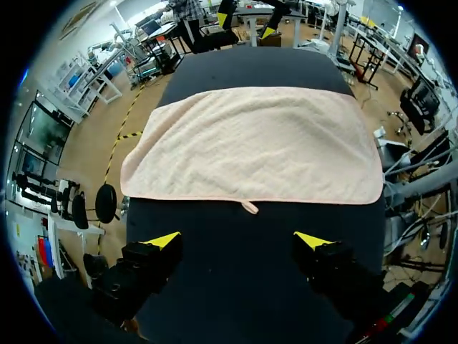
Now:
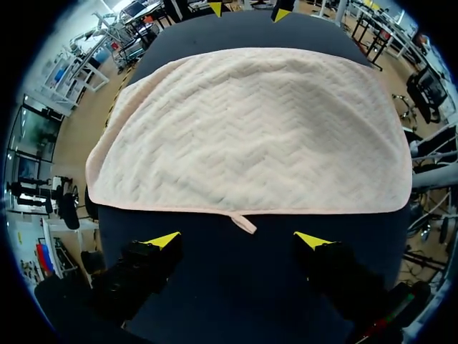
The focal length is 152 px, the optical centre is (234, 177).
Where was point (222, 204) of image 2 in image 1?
[236, 194]
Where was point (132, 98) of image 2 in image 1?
[166, 118]
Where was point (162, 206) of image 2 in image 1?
[193, 197]
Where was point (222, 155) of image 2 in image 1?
[237, 164]
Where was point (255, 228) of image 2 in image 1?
[257, 209]
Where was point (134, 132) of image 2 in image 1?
[170, 144]
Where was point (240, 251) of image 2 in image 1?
[247, 226]
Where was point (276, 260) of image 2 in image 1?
[272, 234]
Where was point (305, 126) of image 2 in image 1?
[291, 145]
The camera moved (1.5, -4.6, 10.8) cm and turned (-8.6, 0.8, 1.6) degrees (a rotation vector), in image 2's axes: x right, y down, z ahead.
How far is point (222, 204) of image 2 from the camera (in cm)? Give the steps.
Match in image 1: (236, 194)
Lens distortion: small
With the camera's turn undone = (236, 194) rotated by (8.6, -0.8, -1.6) degrees = (234, 171)
Parallax in y = 171 - 204 = -33 px
Pixels from centre = 171 - 177 = -6 px
Depth = (focal length · move down - pixels from centre · move ahead) / parallax = (152 · (-4.6) - (-6) · 10.8) / (-33) = (-699.2 - (-64.8)) / (-33) = -634.4 / (-33) = 19.2 cm
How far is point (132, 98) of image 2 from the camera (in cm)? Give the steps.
Match in image 1: (166, 118)
Lens distortion: too large to triangulate
Estimated depth ≈ 23.5 cm
